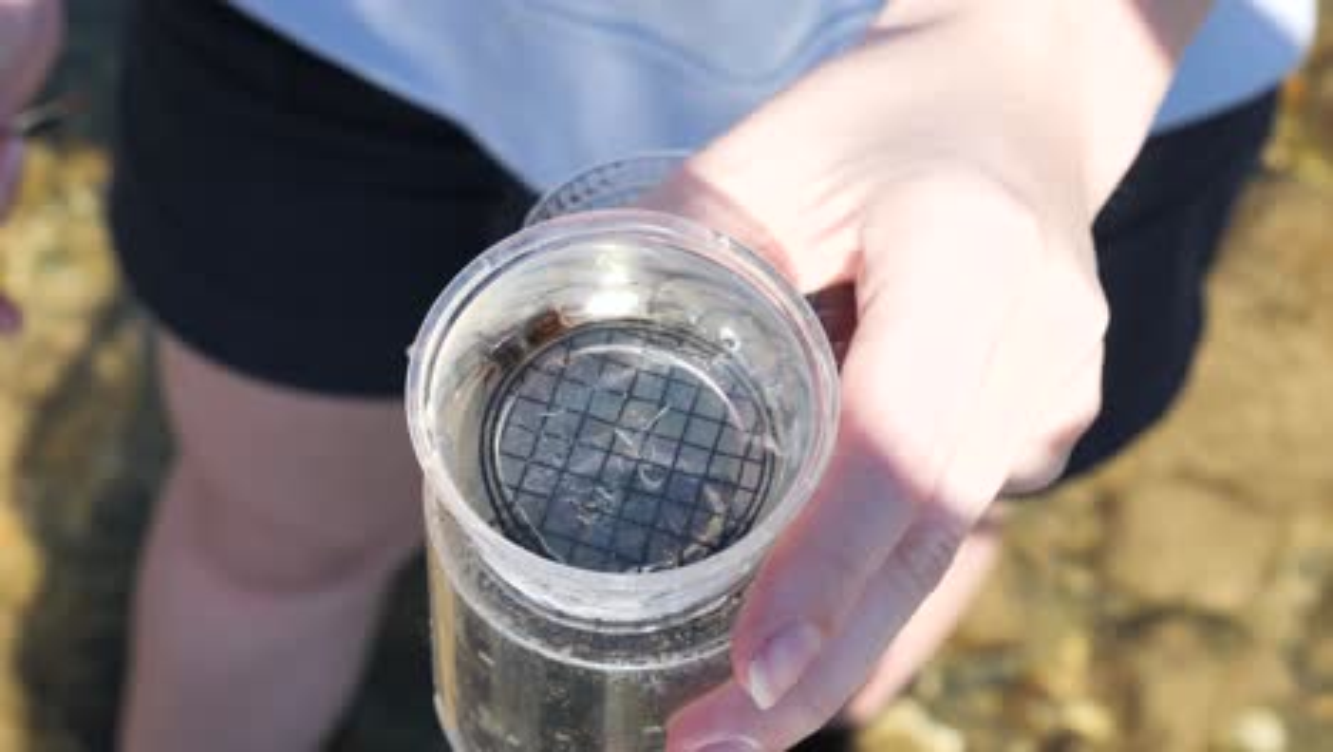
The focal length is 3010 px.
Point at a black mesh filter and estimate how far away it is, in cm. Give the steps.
Pixel: (628, 448)
Edge pixels: (482, 451), (773, 445)
Size in the image = sqrt((773 - 482)**2 + (451 - 445)**2) = 291 px
Physical size ~ 5.3 cm
Distance from the camera = focal length * physical size / size in the image = 3010 * 5.3 / 291 = 54.8 cm
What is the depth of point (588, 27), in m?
0.641
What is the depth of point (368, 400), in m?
0.760
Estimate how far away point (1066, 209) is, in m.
0.568
